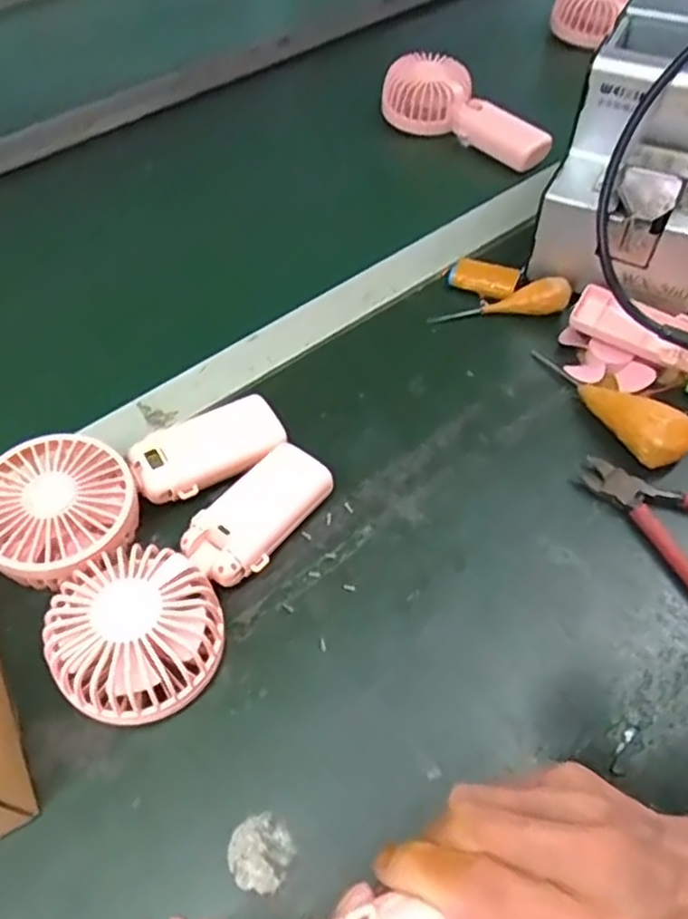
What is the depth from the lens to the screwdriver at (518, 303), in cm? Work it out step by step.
Edge pixels: (433, 324), (567, 280)
Actual size across the line of sight ≈ 11.0 cm
Size in the image = √((567 - 433)² + (324 - 280)²) = 141 px
Focal length ≈ 680 px
Distance from the camera = focal length · actual size / size in the image = 680 · 11.0 / 141 = 53.0 cm
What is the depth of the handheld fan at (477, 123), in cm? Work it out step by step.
Edge pixels: (384, 80), (552, 138)
Actual size across the line of sight ≈ 17.5 cm
Size in the image = √((552 - 384)² + (138 - 80)²) = 178 px
Distance from the camera = focal length · actual size / size in the image = 680 · 17.5 / 178 = 66.9 cm
